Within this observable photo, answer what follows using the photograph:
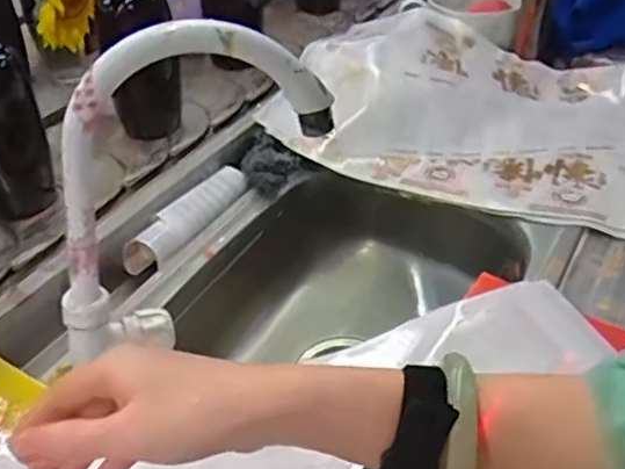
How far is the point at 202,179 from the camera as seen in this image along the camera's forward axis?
0.748 metres

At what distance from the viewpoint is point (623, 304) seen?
616mm

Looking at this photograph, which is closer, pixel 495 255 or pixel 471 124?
pixel 495 255

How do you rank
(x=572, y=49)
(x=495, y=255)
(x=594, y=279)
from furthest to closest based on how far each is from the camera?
(x=572, y=49)
(x=495, y=255)
(x=594, y=279)

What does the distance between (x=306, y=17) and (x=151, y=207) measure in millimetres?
554

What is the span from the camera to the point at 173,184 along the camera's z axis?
74.8 cm

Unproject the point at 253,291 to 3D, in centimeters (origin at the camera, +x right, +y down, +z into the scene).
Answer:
(-7.7, 7.5, 87.3)

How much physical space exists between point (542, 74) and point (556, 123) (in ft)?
0.340

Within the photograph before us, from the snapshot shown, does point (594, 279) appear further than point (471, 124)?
No

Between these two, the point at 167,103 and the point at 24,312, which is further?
the point at 167,103

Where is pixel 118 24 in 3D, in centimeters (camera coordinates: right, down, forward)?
(-21.8, -23.6, 75.9)

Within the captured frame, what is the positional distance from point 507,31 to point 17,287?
2.372 feet

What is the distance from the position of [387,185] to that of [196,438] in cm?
48.2

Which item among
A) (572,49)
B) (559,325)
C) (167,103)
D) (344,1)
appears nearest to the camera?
(559,325)

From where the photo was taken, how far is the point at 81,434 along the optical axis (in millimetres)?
334

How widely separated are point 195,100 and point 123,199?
21.0 cm

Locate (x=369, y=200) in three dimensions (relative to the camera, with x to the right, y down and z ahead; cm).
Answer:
(6.6, -4.0, 78.2)

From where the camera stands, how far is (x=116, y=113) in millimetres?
840

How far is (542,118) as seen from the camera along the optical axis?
2.932 feet

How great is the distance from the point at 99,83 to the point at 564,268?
0.457m

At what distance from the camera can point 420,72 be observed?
0.877m

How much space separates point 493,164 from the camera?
2.642ft

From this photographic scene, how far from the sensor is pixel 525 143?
868 mm
